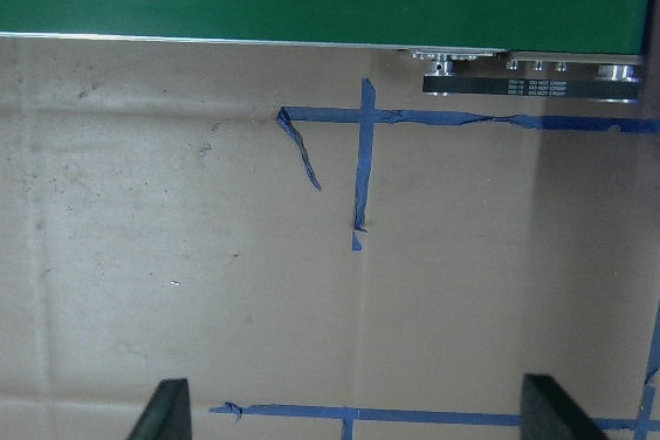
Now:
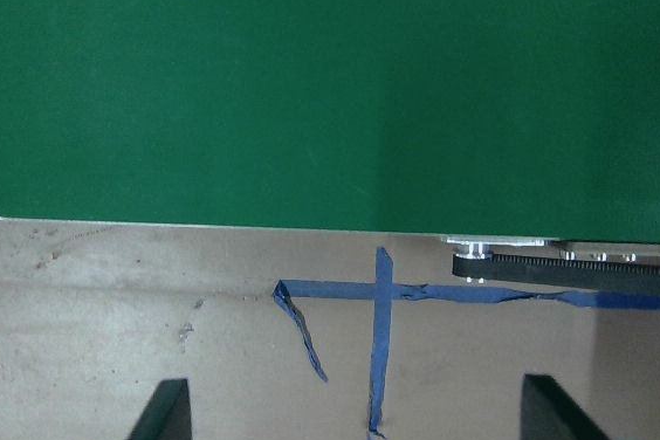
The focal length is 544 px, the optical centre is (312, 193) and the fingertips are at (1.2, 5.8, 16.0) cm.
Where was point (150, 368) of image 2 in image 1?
[176, 179]
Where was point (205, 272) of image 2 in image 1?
[220, 100]
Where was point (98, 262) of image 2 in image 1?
[131, 92]
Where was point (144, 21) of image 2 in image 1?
out of view
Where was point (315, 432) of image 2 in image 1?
[311, 231]
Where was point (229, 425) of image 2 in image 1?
[242, 226]
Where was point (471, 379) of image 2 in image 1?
[437, 188]
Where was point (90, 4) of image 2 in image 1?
out of view
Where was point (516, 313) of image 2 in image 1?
[475, 133]
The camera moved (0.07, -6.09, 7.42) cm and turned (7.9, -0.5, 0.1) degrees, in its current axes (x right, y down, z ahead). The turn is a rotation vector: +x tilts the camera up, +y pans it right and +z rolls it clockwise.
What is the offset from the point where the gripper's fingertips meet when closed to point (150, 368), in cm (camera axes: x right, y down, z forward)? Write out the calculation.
Match in image 1: (176, 179)
Lens distortion: small
With the camera's turn undone = (176, 179) rotated by (-7.9, 0.5, -0.1) degrees = (180, 254)
Disparity in y = 254 − 368 = -114 px
Pixels from centre = 254 − 193 = 61 px
Depth = (focal length × move down − pixels from centre × move ahead) / disparity = (544 × (-6.09) − 61 × 7.42) / (-114) = (-3312.96 − 452.62) / (-114) = -3765.58 / (-114) = 33.0 cm
Right of the camera = (x − centre x) × depth / focal length = (150 − 312) × 33.0 / 544 = -9.8 cm
Down from the camera = (y − centre y) × depth / focal length = (368 − 193) × 33.0 / 544 = 10.6 cm
From the fingertips = (right, down, depth) − fingertips = (-9.8, 10.6, 33.0) − (1.2, 5.8, 16.0) = (-11.0, 4.8, 17.0) cm
If I closed now, would that point be between the fingertips? no
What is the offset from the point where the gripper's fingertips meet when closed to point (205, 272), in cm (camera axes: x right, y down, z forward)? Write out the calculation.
Match in image 1: (220, 100)
Lens distortion: small
With the camera's turn undone = (220, 100) rotated by (-7.9, 0.5, -0.1) degrees = (226, 176)
Disparity in y = 176 − 272 = -96 px
Pixels from centre = 176 − 193 = -17 px
Depth = (focal length × move down − pixels from centre × move ahead) / disparity = (544 × (-6.09) − (-17) × 7.42) / (-96) = (-3312.96 − (-126.14)) / (-96) = -3186.82 / (-96) = 33.2 cm
Right of the camera = (x − centre x) × depth / focal length = (205 − 312) × 33.2 / 544 = -6.5 cm
Down from the camera = (y − centre y) × depth / focal length = (272 − 193) × 33.2 / 544 = 4.8 cm
From the fingertips = (right, down, depth) − fingertips = (-6.5, 4.8, 33.2) − (1.2, 5.8, 16.0) = (-7.7, -1.0, 17.2) cm
If I closed now, would that point be between the fingertips? no
